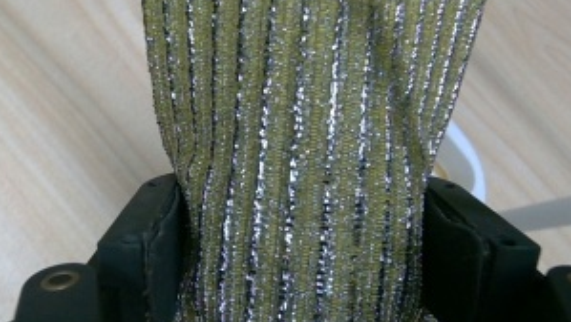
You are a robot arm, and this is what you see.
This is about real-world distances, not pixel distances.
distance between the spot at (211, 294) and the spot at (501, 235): 5.4 cm
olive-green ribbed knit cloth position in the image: (314, 168)
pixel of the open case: open case not visible
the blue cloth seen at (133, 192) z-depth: not found
